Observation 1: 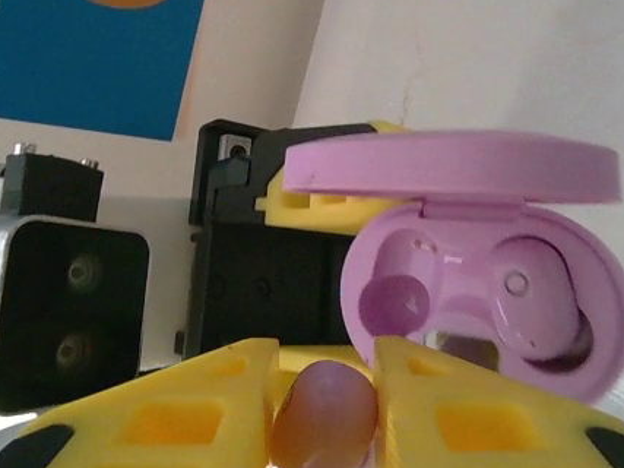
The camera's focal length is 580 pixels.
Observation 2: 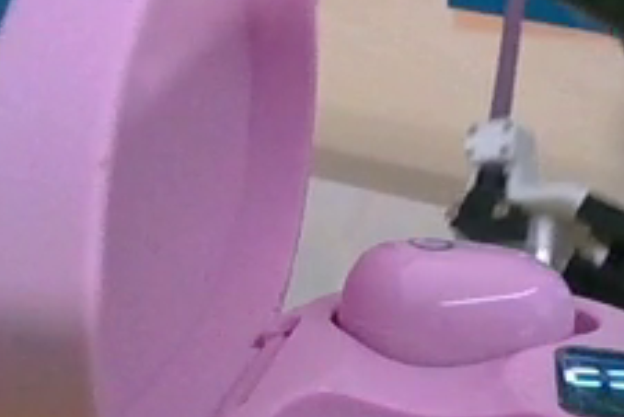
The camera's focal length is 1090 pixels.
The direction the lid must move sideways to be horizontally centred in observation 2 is right.
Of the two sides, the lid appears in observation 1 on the right.
